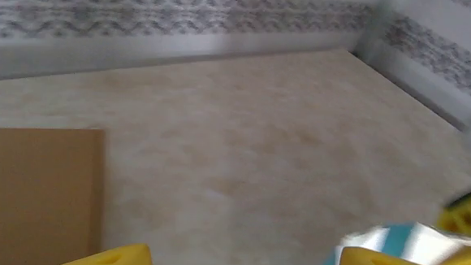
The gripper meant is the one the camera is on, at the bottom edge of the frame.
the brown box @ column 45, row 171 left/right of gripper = left
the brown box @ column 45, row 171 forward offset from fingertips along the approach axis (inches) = 5.7
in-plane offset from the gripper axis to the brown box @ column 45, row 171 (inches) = 6.2 left, 2.2 down
